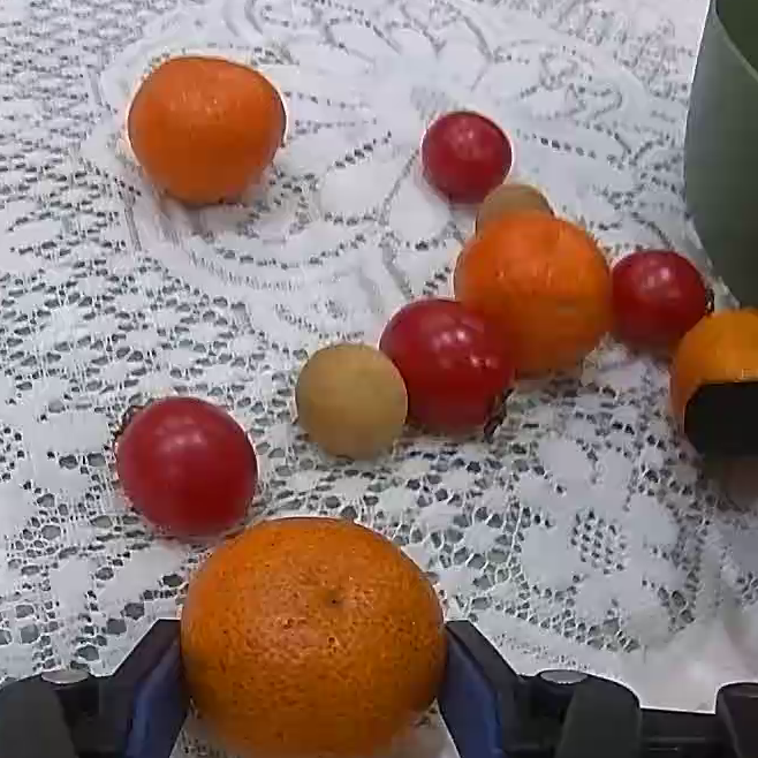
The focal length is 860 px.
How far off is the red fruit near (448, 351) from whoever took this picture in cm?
20.4
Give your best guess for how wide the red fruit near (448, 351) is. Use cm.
2.7
